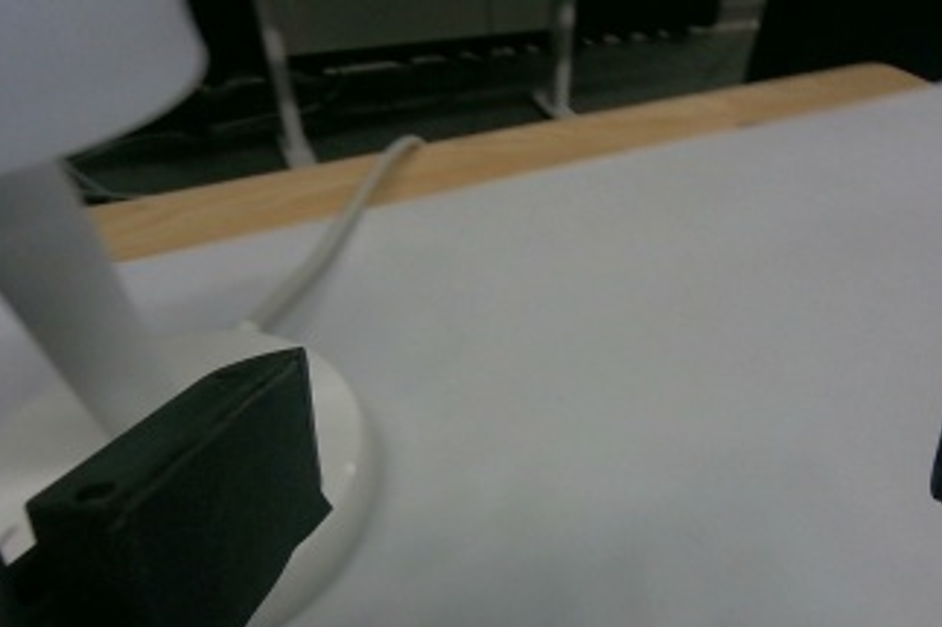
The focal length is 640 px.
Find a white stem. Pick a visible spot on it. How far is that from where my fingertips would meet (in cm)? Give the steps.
Where the fingertips would meet: pixel (619, 392), depth ≈ 11.4 cm
White stem: pixel (18, 220), depth ≈ 12.9 cm
Ahead = object depth - fingertip depth = 12.9 - 11.4 = 1.5 cm
Right of the fingertips ≈ -12.2 cm
Down from the fingertips ≈ -3.4 cm
Distance = √(ahead² + right² + down²) = √(1.5² + (-12.2)² + (-3.4)²) = 12.8 cm
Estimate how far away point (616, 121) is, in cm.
49.4
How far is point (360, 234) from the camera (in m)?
0.336
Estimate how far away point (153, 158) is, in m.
1.556
